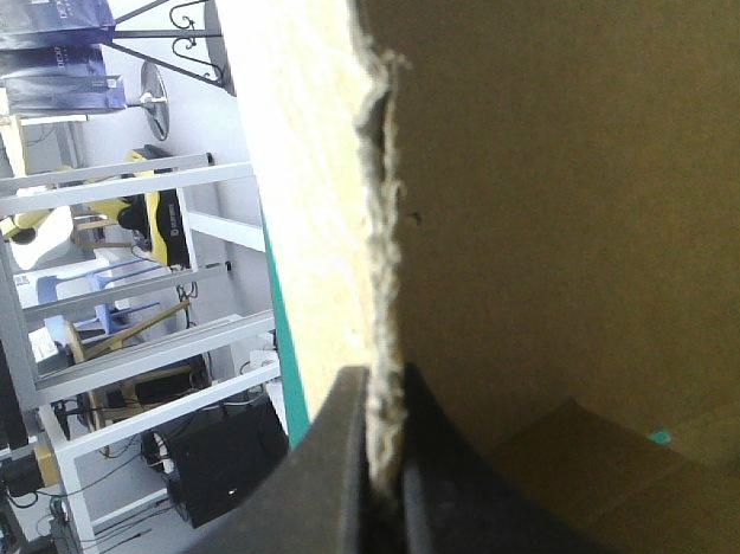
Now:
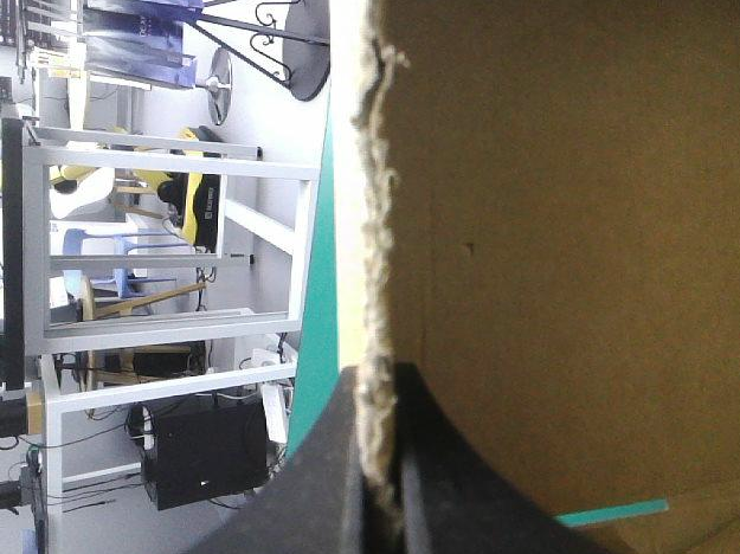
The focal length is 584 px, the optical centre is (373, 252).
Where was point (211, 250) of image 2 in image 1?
[186, 266]
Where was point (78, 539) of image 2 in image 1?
out of view
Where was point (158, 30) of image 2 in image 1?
[75, 58]
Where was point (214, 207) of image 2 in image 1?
[179, 223]
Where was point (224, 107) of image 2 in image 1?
[164, 120]
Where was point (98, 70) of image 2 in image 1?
[25, 111]
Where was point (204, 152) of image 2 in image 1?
[154, 170]
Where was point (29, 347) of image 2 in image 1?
[23, 402]
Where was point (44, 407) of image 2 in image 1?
[54, 457]
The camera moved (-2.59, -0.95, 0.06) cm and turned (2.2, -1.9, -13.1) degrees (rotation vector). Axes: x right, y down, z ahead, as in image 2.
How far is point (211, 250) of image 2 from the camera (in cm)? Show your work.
Same point in image 1: (186, 266)
Lens distortion: small
Corrected for the turn = (186, 266) rotated by (-2.2, 1.9, 13.1) degrees = (206, 248)
Parallax in x = 206 - 211 = -5 px, too small to triangulate
Depth by eye ≈ 336.0 cm
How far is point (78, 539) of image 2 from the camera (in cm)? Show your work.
Same point in image 1: out of view, so can't triangulate
Depth by eye ≈ 226.4 cm
